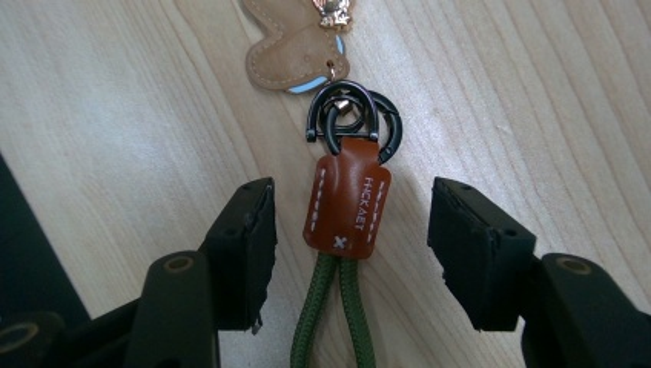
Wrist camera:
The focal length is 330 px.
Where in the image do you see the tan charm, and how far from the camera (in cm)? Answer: <298, 46>, 11.7 centimeters
